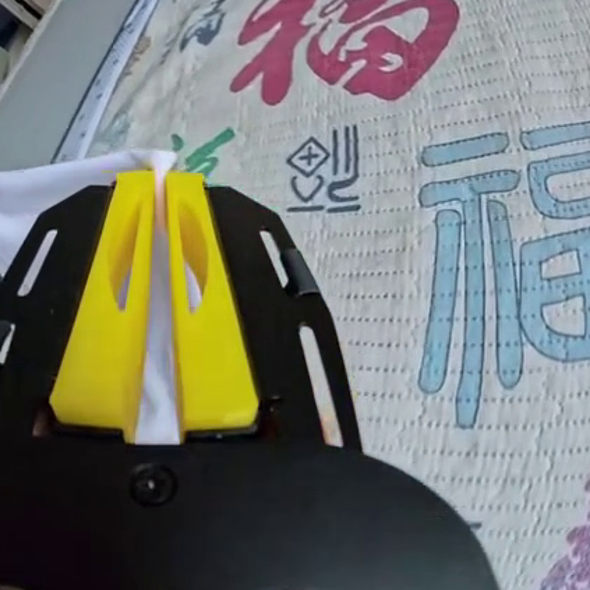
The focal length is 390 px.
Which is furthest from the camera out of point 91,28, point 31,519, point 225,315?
point 91,28

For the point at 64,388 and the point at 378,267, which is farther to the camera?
the point at 378,267

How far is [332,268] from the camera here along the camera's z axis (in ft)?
0.827

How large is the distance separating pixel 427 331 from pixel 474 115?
138 millimetres

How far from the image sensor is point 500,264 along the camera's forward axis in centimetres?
21.2

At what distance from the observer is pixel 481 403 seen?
198mm

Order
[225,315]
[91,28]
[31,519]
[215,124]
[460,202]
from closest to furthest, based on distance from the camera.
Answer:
1. [31,519]
2. [225,315]
3. [460,202]
4. [215,124]
5. [91,28]

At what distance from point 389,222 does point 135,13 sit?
0.563m

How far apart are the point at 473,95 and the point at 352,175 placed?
0.330ft

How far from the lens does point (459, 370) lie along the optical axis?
0.207 meters

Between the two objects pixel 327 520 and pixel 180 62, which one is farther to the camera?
pixel 180 62

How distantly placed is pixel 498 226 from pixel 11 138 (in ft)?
2.474

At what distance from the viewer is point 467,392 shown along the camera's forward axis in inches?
7.95

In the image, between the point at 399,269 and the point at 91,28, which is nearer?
the point at 399,269

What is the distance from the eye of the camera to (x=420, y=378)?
0.214 metres

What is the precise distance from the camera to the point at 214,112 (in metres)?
0.339

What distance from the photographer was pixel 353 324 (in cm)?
23.7

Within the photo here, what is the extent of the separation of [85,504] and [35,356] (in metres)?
0.031

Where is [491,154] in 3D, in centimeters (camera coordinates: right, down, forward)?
(12.6, -7.6, 22.7)

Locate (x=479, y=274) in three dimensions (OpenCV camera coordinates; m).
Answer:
(0.102, -0.007, 0.215)

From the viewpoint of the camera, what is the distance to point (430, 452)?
0.201 meters

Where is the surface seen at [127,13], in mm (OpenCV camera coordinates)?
(-261, -473, 509)

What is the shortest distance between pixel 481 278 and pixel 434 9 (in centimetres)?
21.7
